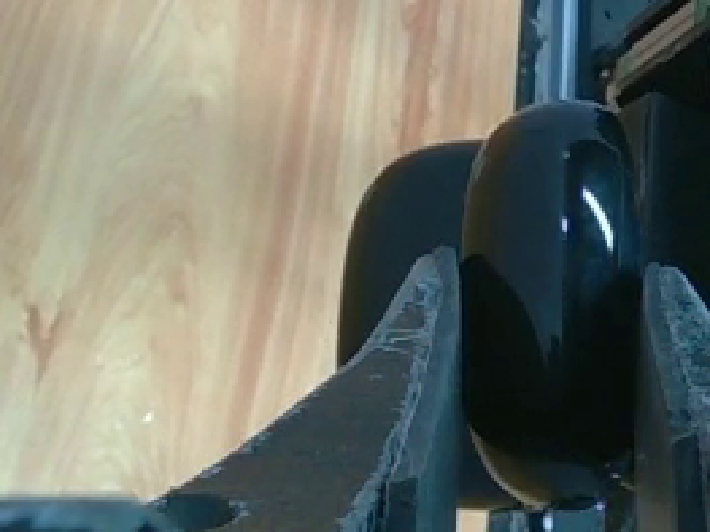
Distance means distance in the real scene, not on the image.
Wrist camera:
As the crow flies, the spot at (58, 93) to the spot at (668, 6) is 268 mm.
Of the spot at (214, 320) and the spot at (417, 201), the camera is farther from the spot at (214, 320).
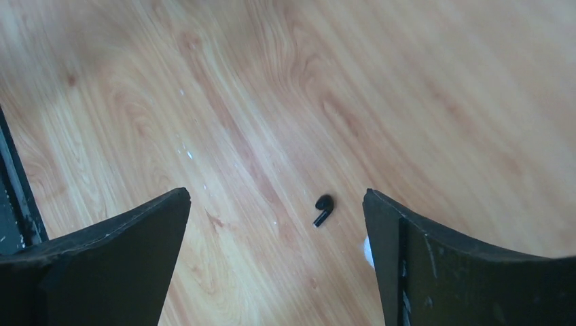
As the crow flies, the spot at (267, 237) to the spot at (87, 159) is 239 mm.
Of the spot at (267, 237) and the spot at (120, 150), the camera is farther from the spot at (120, 150).
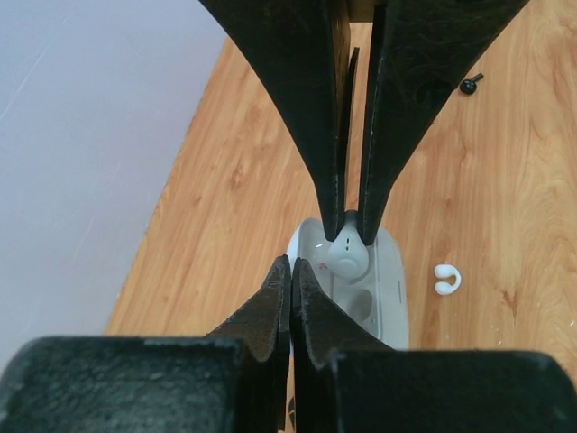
As the crow flies, the spot at (481, 99) to the spot at (5, 194) is 553 mm.
Of the spot at (5, 194) and the spot at (563, 130), the camera is farther from the spot at (5, 194).
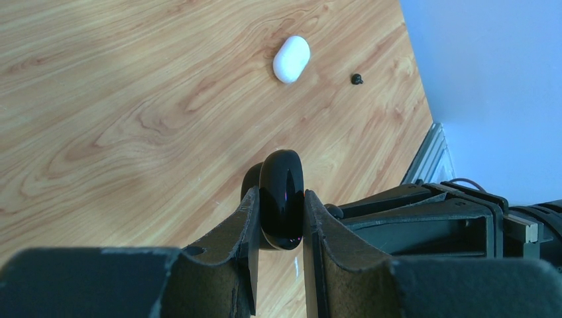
As the crow flies, the spot at (221, 70) to the spot at (109, 154) is 140 mm.
Of the spot at (510, 97) and the spot at (311, 246), the camera is farther from the spot at (510, 97).
